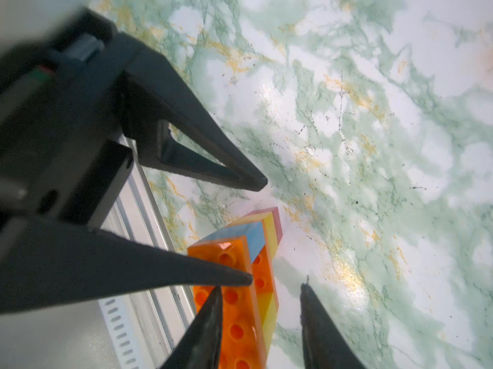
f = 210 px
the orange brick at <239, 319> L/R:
left
